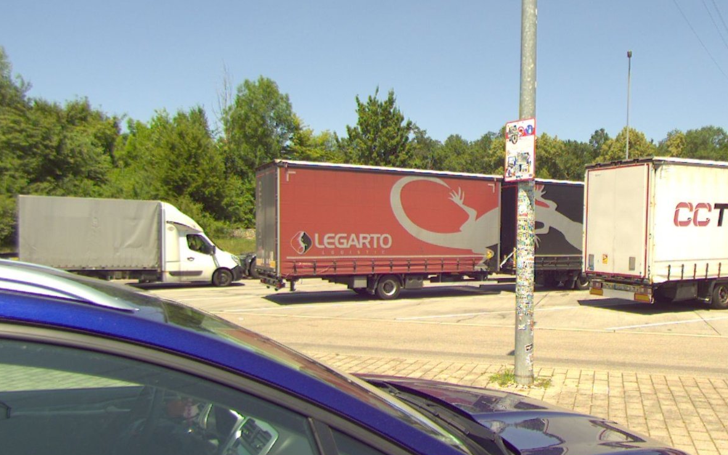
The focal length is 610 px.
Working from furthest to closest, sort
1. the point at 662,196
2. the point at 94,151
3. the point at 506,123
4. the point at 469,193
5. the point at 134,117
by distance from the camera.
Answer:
1. the point at 134,117
2. the point at 94,151
3. the point at 469,193
4. the point at 662,196
5. the point at 506,123

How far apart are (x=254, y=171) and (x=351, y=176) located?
318cm

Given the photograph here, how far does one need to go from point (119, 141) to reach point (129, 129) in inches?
58.0

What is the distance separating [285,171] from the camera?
17.8m

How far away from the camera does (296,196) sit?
59.2 ft

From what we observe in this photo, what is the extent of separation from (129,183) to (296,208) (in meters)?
24.2

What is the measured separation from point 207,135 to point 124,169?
7258 millimetres

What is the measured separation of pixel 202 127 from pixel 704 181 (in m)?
38.8

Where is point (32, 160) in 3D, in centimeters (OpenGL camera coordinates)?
(-1926, 367, -3906)

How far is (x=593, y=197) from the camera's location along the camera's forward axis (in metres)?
16.8

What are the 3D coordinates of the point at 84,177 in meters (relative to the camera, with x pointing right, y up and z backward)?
(-16.93, 2.85, -40.16)

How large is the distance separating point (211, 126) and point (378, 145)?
12.8 metres

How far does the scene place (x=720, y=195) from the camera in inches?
633

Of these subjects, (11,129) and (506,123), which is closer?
(506,123)

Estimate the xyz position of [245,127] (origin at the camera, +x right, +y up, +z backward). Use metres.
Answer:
(-7.65, 6.31, -42.10)

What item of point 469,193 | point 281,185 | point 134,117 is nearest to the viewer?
point 281,185

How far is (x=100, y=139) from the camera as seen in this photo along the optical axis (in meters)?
47.1

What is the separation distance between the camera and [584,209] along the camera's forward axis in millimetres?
17061

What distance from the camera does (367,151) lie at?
4463 cm

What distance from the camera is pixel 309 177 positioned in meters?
18.2

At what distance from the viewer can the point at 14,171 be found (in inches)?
1527

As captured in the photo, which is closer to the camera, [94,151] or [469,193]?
[469,193]

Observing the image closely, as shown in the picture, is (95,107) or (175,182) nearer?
(175,182)
